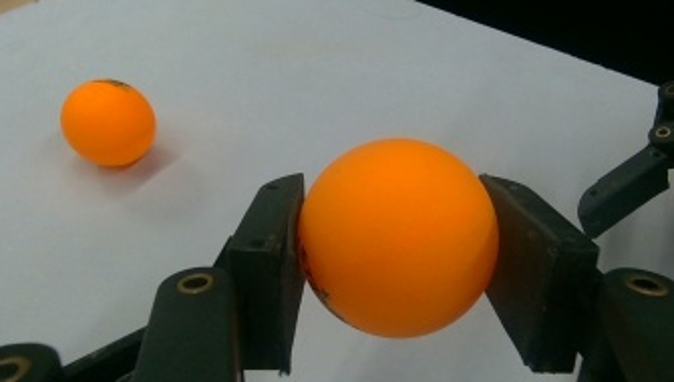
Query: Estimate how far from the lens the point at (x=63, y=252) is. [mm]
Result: 185 mm.
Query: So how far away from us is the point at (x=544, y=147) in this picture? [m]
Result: 0.267 m.
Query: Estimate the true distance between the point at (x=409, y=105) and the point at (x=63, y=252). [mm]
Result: 205 mm.
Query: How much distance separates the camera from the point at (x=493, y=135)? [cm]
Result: 26.9 cm.
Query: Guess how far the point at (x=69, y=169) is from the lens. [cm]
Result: 21.5 cm.
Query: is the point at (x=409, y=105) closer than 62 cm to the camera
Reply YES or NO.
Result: YES.
